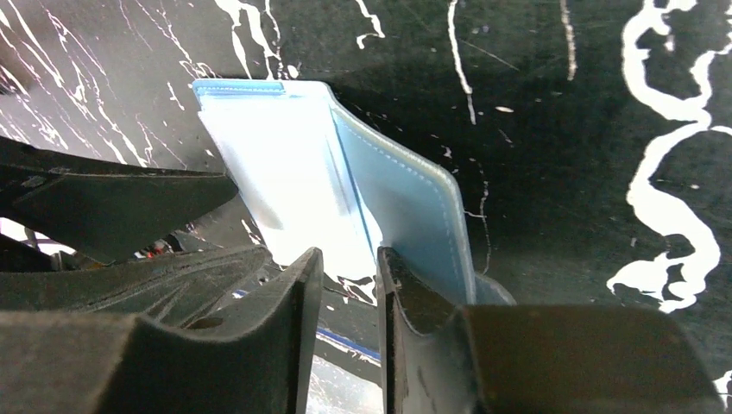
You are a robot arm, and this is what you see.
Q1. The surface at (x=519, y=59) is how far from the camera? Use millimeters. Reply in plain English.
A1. The z-distance from the camera to the surface at (x=519, y=59) is 99mm.

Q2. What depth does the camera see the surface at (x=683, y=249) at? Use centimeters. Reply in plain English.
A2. The depth of the surface at (x=683, y=249) is 10.8cm.

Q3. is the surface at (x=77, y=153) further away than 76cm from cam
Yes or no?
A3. no

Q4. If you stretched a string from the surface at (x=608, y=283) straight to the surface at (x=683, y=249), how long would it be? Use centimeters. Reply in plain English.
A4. The direct distance between the surface at (x=608, y=283) and the surface at (x=683, y=249) works out to 2.7cm.

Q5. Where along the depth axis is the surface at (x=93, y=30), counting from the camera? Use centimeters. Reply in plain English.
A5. From the viewpoint of this photo, the surface at (x=93, y=30) is 19.7cm away.

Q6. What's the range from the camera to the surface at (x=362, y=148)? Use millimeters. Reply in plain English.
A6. The estimated depth of the surface at (x=362, y=148) from the camera is 135mm.

